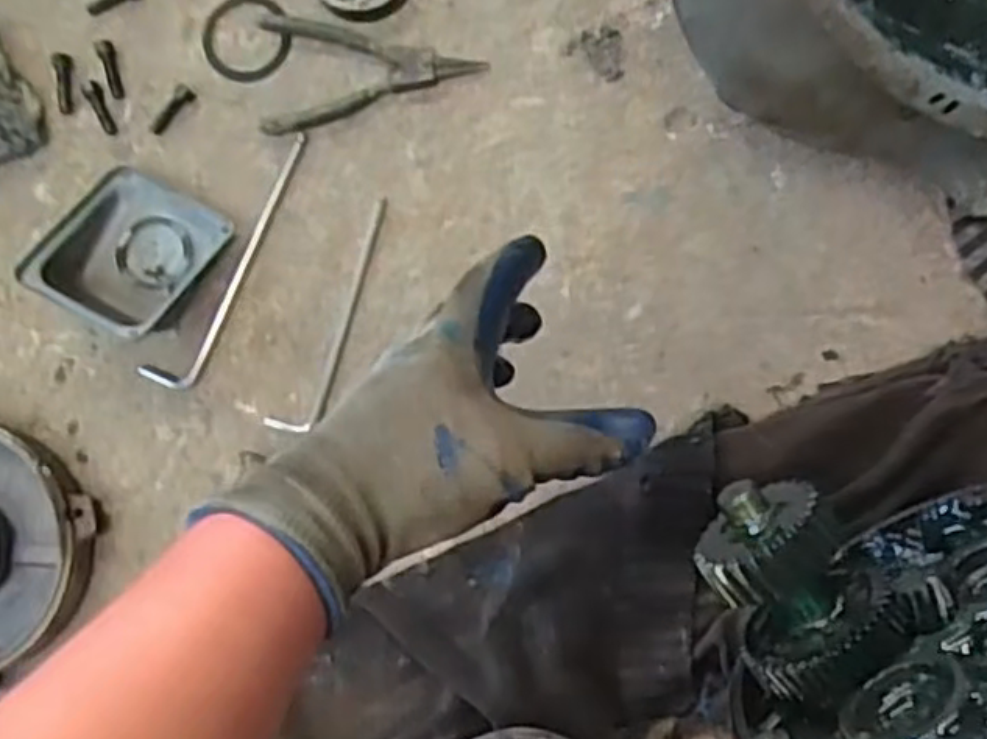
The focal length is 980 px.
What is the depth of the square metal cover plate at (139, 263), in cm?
61.8
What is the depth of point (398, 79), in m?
0.628
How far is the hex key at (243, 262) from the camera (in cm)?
61.2
